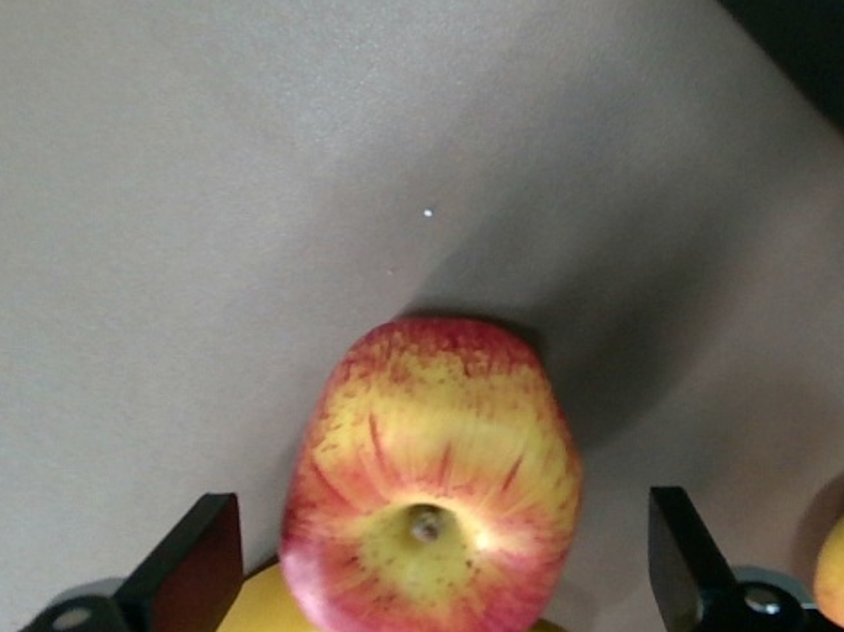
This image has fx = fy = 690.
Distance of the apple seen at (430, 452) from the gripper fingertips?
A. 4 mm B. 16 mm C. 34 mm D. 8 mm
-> C
